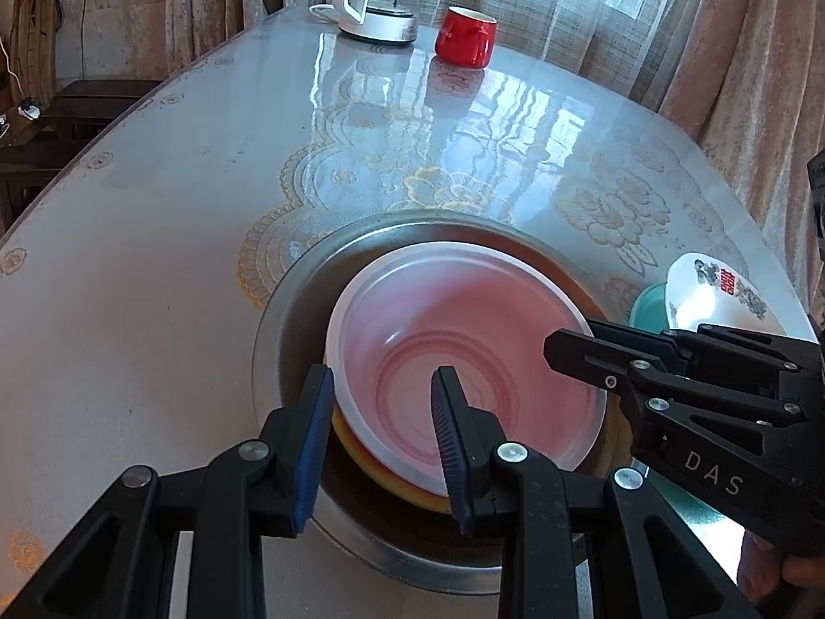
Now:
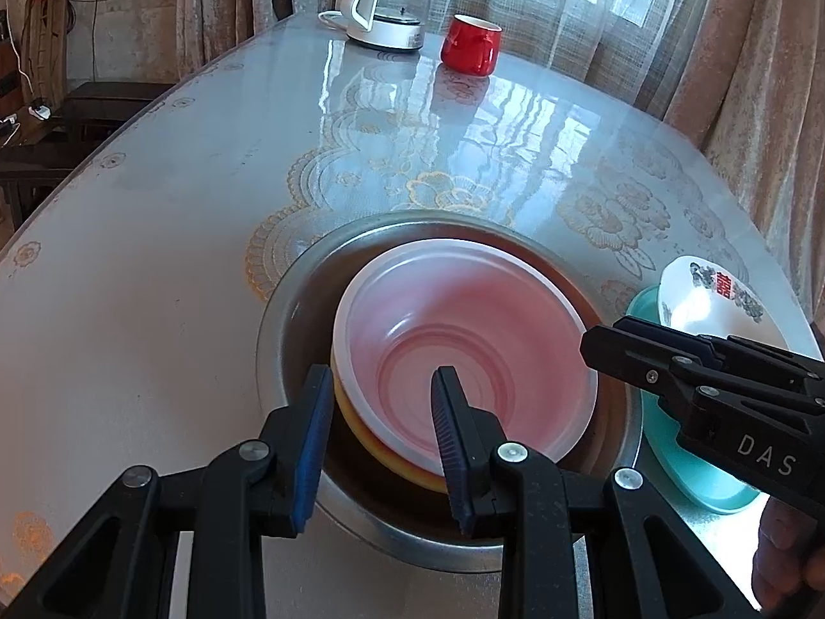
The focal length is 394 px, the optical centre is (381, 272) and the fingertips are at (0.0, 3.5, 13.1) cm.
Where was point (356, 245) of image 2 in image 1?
[354, 249]
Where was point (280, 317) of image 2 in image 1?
[278, 324]
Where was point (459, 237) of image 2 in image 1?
[461, 239]
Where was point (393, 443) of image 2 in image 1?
[391, 462]
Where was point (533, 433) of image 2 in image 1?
[541, 441]
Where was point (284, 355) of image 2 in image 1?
[281, 362]
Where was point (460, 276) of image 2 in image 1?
[460, 280]
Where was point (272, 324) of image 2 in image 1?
[269, 330]
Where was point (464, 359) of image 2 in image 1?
[464, 365]
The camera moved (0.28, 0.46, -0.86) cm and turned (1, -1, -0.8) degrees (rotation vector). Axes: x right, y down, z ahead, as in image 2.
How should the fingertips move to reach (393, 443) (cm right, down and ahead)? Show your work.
Same point in image 1: (391, 462)
Lens distortion: too large to triangulate
Depth by eye ≈ 12.4 cm
Right of the camera ≈ 0.4 cm
Down from the camera ≈ 5.8 cm
From the fingertips = (right, down, depth) - fingertips = (0.4, 5.8, 12.4) - (0.0, 3.5, 13.1) = (0.4, 2.3, -0.7) cm
Between the fingers? no
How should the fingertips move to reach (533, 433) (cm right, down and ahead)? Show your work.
Same point in image 1: (541, 441)
Lens distortion: too large to triangulate
Depth by eye ≈ 15.8 cm
Right of the camera ≈ 6.9 cm
Down from the camera ≈ 7.3 cm
From the fingertips = (right, down, depth) - fingertips = (6.9, 7.3, 15.8) - (0.0, 3.5, 13.1) = (6.9, 3.8, 2.7) cm
Between the fingers? no
